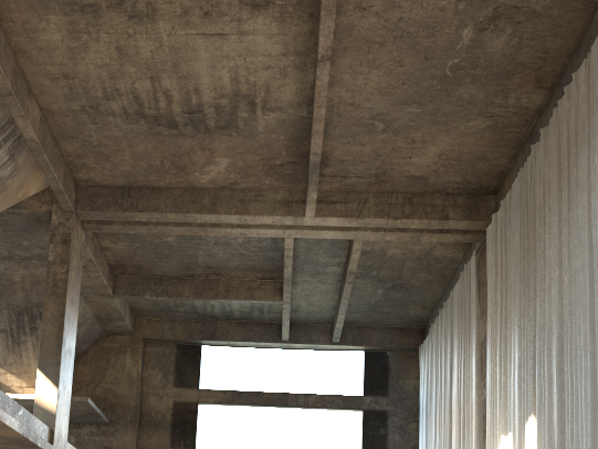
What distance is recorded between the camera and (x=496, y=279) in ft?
59.1

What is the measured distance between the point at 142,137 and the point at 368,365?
499 inches

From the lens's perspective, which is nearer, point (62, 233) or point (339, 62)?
point (339, 62)

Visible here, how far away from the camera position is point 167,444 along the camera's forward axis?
26857 millimetres

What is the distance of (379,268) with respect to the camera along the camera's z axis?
2343cm

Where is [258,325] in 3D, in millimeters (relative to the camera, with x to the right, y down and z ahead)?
(-1150, 2864, 27877)

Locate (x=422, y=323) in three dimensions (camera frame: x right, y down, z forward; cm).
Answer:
(344, 276, 2754)

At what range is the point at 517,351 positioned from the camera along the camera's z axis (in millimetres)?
15719

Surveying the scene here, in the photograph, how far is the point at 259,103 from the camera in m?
16.3

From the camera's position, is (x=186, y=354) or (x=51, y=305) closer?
(x=51, y=305)

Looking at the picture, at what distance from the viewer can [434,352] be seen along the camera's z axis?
959 inches

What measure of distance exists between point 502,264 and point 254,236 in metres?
5.15

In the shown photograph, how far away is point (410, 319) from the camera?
2719 cm

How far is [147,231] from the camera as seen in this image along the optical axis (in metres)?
20.1

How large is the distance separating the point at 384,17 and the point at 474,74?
2069 millimetres

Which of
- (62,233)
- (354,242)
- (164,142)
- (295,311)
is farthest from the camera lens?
(295,311)

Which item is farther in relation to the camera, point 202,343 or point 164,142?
point 202,343

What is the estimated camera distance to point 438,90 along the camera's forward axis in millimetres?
15911

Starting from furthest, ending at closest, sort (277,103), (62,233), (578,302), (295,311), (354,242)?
(295,311), (354,242), (62,233), (277,103), (578,302)

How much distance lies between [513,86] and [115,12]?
20.0 ft

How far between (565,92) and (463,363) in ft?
25.2

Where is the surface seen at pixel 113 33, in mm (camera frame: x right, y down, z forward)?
(-2688, -2706, 14531)

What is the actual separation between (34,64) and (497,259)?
8.66 m
